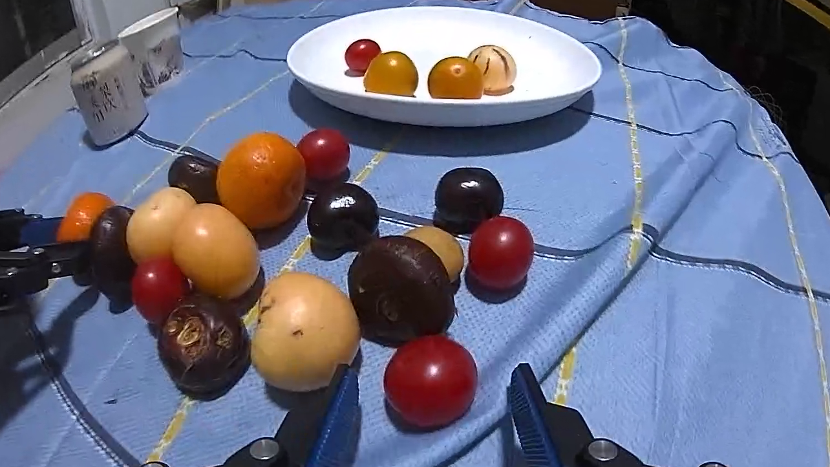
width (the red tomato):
31 millimetres
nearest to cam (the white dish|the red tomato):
the red tomato
